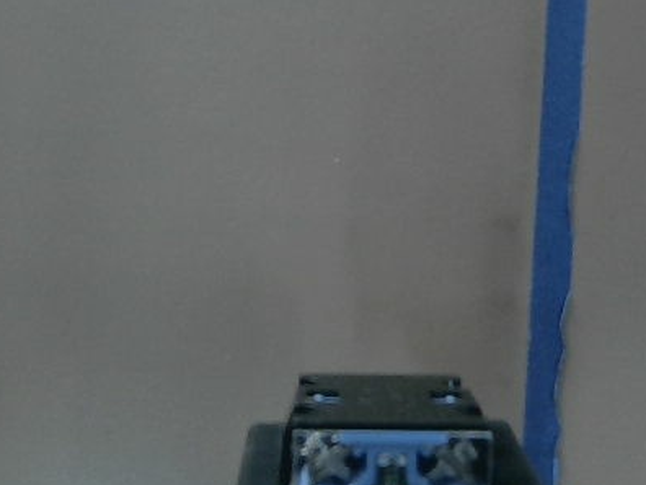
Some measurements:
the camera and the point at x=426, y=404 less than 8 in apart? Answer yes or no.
Yes
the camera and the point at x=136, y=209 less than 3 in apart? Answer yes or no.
No
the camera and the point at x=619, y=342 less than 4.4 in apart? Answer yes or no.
No
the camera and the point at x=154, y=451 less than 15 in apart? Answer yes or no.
Yes
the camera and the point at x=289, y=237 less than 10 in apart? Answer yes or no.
Yes
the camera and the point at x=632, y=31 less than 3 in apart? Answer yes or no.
No
